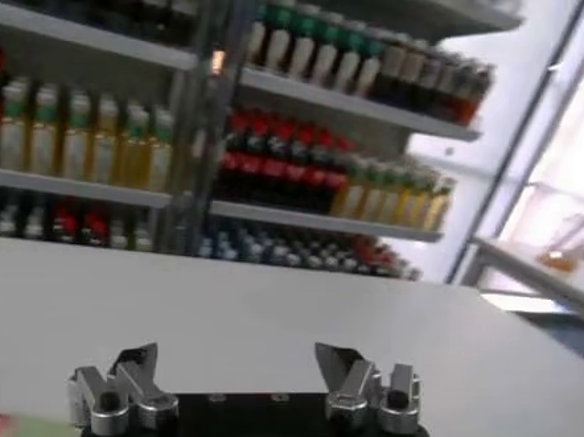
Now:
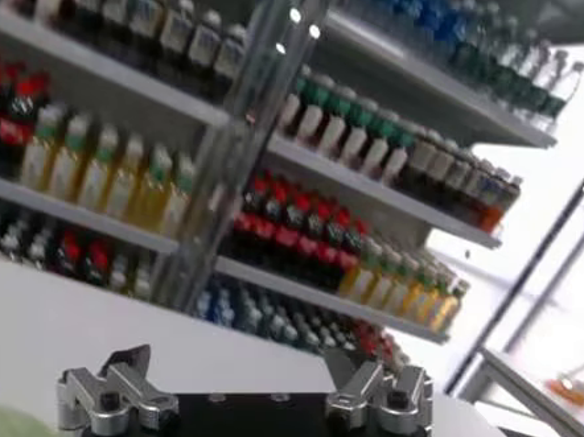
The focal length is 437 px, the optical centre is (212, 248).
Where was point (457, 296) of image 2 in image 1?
[445, 194]
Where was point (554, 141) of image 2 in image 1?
[522, 20]
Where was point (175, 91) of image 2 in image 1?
[136, 41]
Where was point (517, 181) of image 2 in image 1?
[490, 69]
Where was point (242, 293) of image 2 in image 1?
[240, 232]
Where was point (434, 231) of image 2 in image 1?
[413, 135]
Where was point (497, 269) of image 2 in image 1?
[479, 161]
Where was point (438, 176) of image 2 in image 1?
[410, 79]
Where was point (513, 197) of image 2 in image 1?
[487, 86]
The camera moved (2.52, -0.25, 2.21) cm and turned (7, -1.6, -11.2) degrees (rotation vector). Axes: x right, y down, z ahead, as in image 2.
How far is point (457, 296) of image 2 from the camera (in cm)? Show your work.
Match in image 1: (445, 194)
Lens distortion: small
With the camera's turn undone = (445, 194) rotated by (-7, 1.6, 11.2) degrees = (461, 295)
Disparity in x = 461 - 457 = 4 px, too small to triangulate
Depth ~ 142.0 cm
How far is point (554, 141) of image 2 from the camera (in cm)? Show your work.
Match in image 1: (522, 20)
Lens distortion: small
With the camera's turn undone = (522, 20) rotated by (-7, 1.6, 11.2) degrees = (558, 142)
Disparity in x = 558 - 554 = 4 px, too small to triangulate
Depth ~ 132.9 cm
